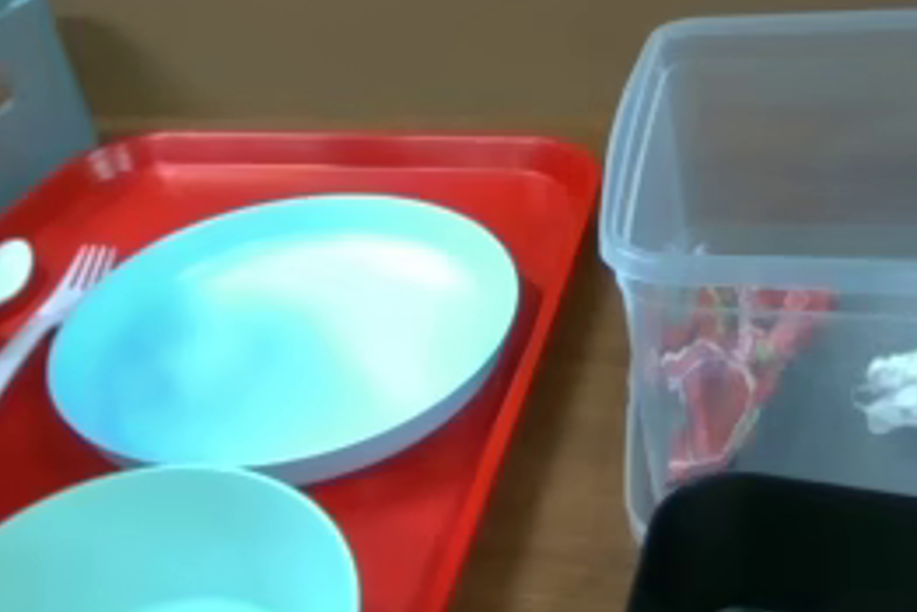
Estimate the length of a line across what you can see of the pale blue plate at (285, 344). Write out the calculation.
True size ~ 17.8 cm
Edge pixels: (57, 340), (502, 340)
Size in pixels = 502 - 57 = 445 px
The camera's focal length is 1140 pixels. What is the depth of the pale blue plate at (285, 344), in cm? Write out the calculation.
Depth = focal length * true size / size in pixels = 1140 * 17.8 / 445 = 45.6 cm
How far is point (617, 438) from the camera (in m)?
0.387
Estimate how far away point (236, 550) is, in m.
0.325
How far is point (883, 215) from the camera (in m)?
0.453
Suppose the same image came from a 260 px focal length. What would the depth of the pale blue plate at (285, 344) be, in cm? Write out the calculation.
Depth = focal length * true size / size in pixels = 260 * 17.8 / 445 = 10.4 cm
